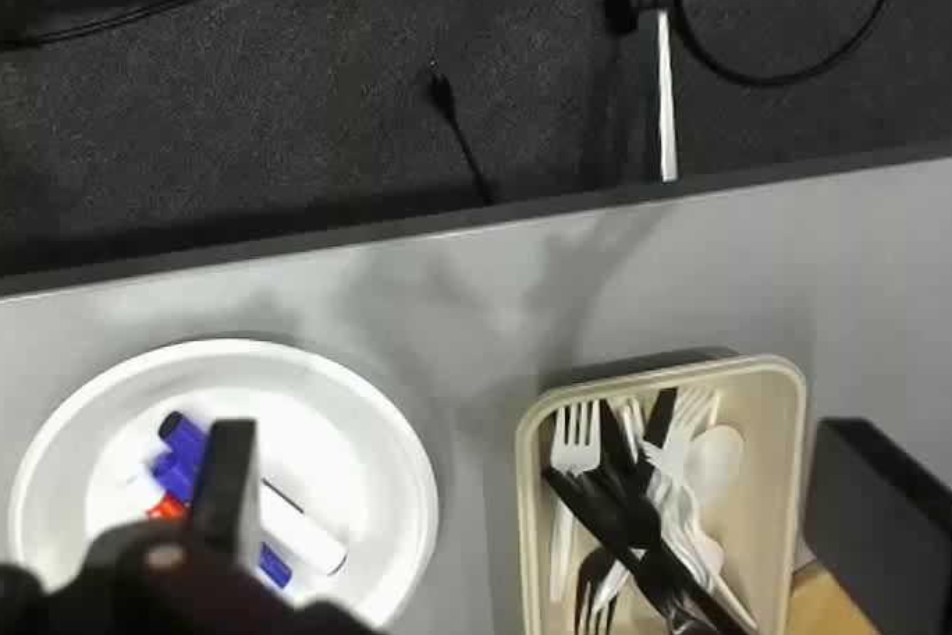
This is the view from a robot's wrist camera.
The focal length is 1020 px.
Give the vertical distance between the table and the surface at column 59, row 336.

0.0 centimeters.

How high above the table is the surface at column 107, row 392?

2.2 centimeters.

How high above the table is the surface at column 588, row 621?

1.8 centimeters.

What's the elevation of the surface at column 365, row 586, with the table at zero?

1.8 centimeters.

